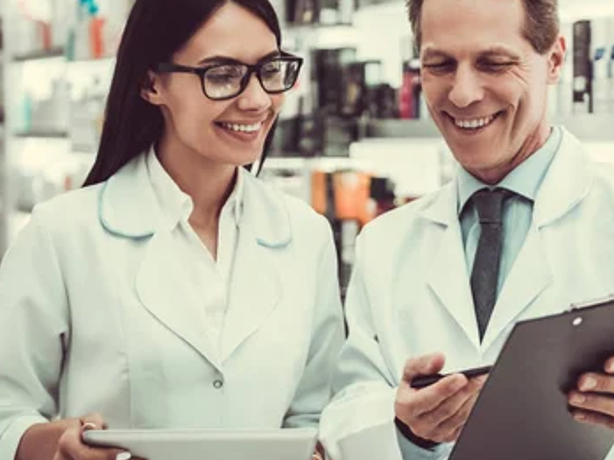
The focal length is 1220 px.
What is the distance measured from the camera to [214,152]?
228 cm

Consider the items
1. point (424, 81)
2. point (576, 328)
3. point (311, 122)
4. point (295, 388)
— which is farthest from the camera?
point (311, 122)

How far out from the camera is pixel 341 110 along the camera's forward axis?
4.26 meters

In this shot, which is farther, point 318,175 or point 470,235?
point 318,175

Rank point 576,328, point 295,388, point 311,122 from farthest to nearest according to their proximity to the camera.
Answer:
point 311,122, point 295,388, point 576,328

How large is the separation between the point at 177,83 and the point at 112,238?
1.04ft

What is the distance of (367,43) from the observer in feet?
15.3

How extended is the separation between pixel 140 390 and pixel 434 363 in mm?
796

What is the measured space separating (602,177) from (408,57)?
213 cm

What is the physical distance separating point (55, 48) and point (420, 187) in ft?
10.8

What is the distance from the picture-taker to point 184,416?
7.37ft

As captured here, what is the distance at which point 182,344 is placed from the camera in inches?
88.5

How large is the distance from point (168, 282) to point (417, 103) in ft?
6.20

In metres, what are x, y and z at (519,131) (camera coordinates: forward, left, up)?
(1.93, -0.34, 0.16)

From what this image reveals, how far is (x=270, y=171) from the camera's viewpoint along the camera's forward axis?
495 centimetres

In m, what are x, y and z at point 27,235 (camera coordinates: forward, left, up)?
(2.31, 0.52, -0.01)

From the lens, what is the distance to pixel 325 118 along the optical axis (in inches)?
167

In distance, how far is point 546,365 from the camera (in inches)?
59.7

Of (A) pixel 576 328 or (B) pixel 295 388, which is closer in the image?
(A) pixel 576 328

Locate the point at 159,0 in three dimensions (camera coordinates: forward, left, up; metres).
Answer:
(2.30, 0.27, 0.43)

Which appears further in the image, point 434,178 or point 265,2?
point 434,178

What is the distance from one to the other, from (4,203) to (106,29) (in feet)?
5.84

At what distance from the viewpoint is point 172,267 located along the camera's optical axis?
2.29 m
